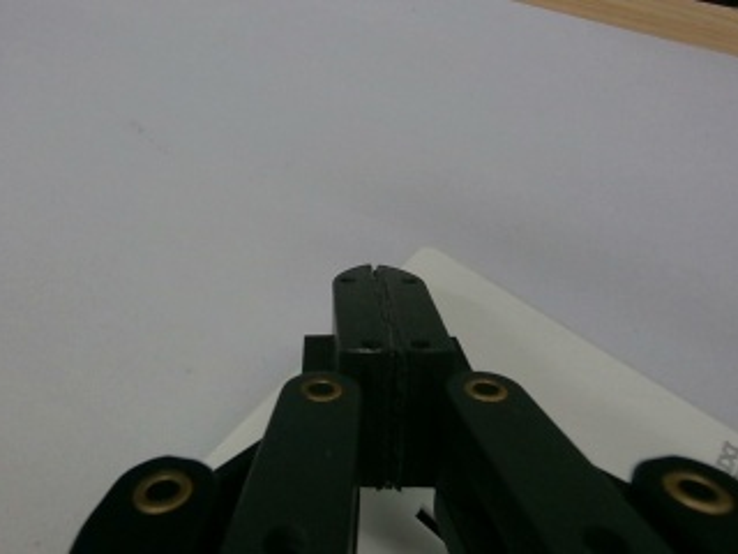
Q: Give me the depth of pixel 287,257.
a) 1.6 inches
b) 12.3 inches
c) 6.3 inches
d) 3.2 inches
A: c) 6.3 inches
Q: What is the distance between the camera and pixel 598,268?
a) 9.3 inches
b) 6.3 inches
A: b) 6.3 inches
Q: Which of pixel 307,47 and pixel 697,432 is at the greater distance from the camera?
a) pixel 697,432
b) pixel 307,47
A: b) pixel 307,47
